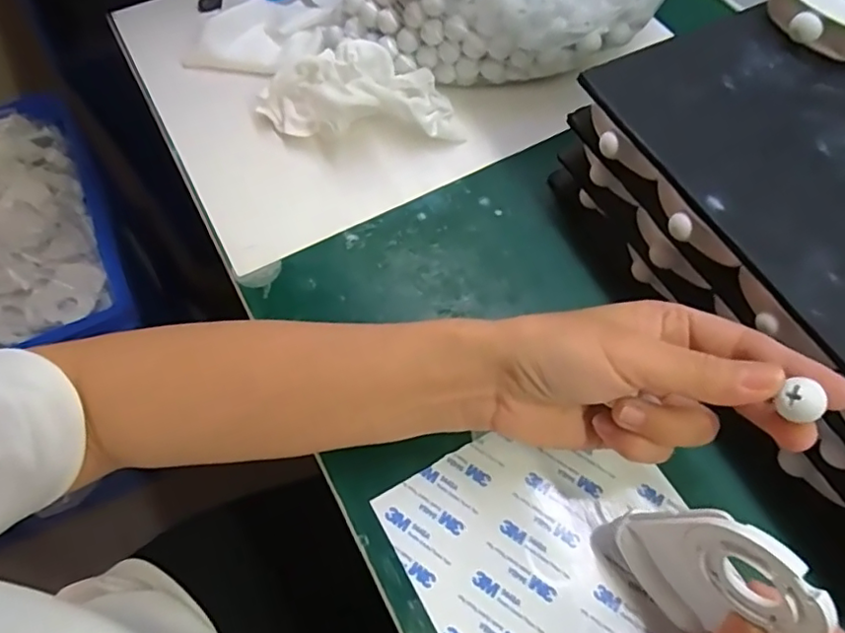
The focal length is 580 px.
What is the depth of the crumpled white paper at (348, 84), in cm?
39.5
